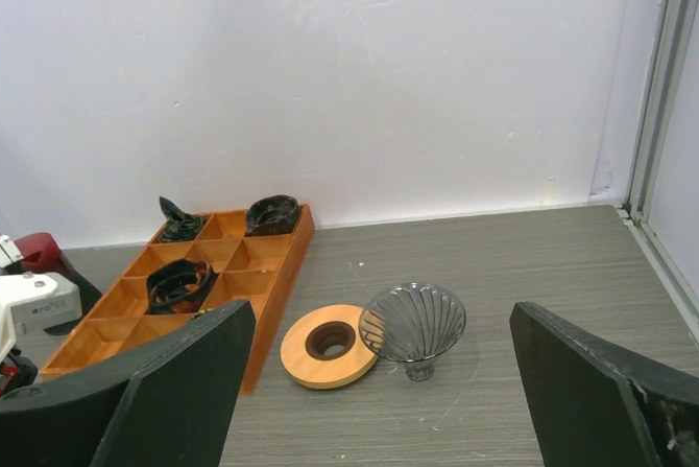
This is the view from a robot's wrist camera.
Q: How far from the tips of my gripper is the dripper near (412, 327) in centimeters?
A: 36.8 centimetres
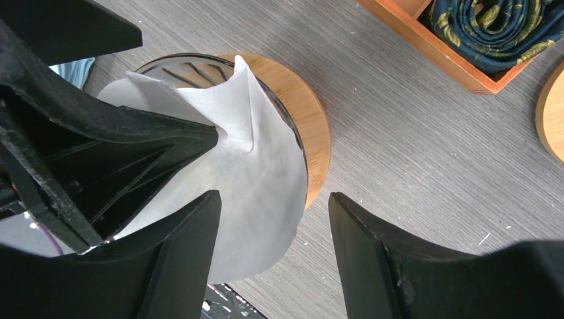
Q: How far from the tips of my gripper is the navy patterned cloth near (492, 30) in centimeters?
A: 22.5 centimetres
